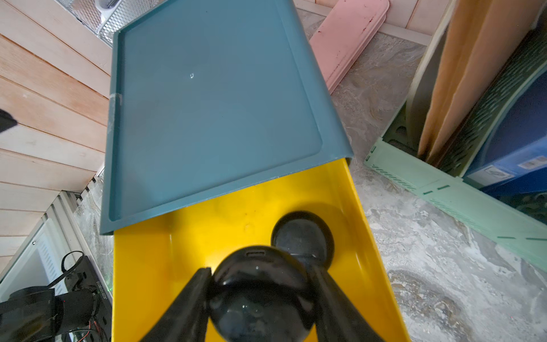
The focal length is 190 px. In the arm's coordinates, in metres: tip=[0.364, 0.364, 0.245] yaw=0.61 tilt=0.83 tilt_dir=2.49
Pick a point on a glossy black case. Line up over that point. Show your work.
Glossy black case: pixel (257, 299)
Going straight down, the gripper lands at: (263, 277)
Gap right in the image ~ 0.005 m (as if seen from straight overhead; perspective puts the point's pixel left of the landing spot)
Gap up in the image ~ -0.003 m
Image right, in the arm's axes = (cos(yaw), sin(yaw)) = (cos(0.61), sin(0.61)) = (0.820, 0.573)
Image up, in the arm's axes = (-sin(yaw), cos(yaw)) = (-0.573, 0.820)
Move = gap right * image right + gap up * image up = 0.005 * (0.820, 0.573) + (-0.003) * (-0.573, 0.820) = (0.006, 0.000) m
New position = tip + move = (0.364, 0.364) + (0.006, 0.000) = (0.370, 0.364) m
Length of the move = sqrt(0.006**2 + 0.000**2) = 0.006 m
Already lined up (within 0.02 m)? 0.006 < 0.02, so yes
